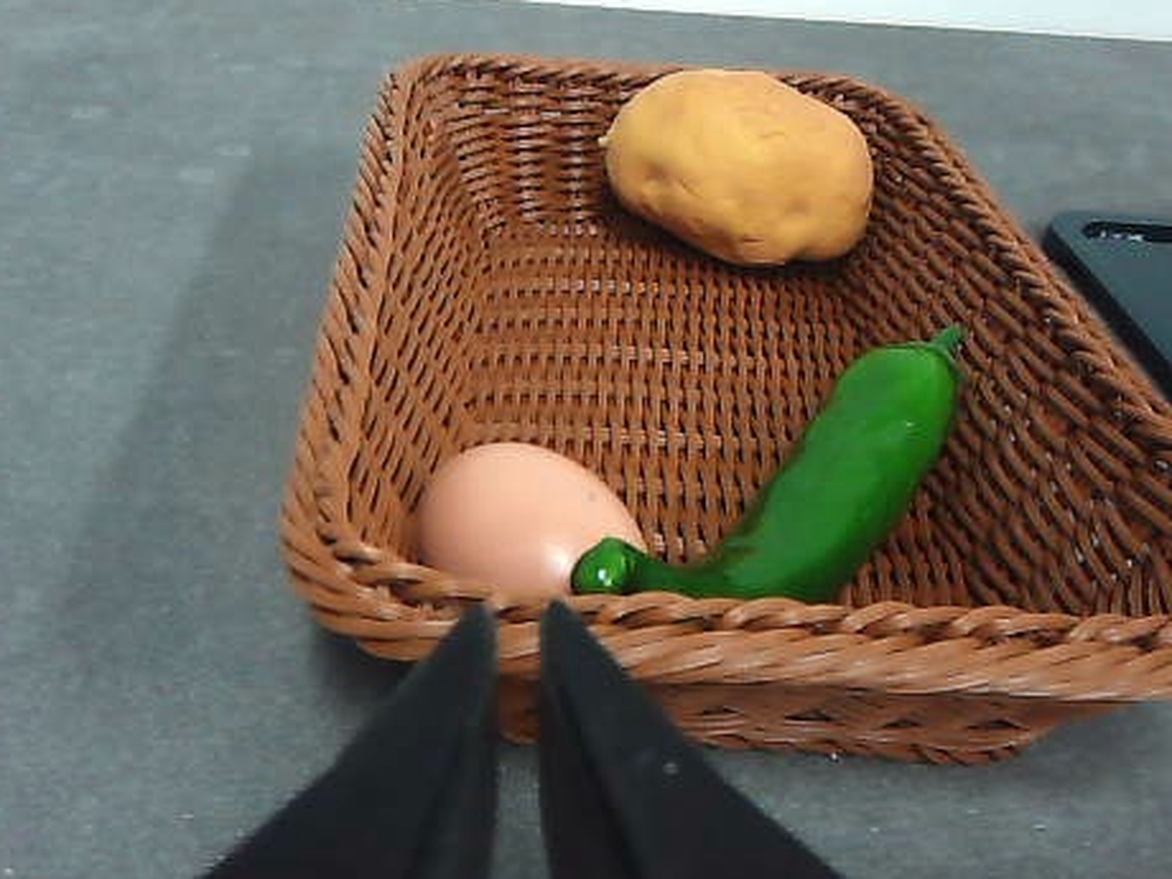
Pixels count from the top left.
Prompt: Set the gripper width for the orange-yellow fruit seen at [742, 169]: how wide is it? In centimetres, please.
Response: 6.3

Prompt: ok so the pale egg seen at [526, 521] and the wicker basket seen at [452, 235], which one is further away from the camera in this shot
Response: wicker basket

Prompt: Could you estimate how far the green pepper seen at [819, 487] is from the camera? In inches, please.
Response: 10.7

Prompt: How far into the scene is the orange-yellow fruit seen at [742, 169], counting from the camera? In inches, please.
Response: 14.9

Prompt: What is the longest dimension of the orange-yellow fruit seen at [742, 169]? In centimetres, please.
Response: 9.3

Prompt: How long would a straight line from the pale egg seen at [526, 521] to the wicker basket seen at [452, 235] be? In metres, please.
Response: 0.169

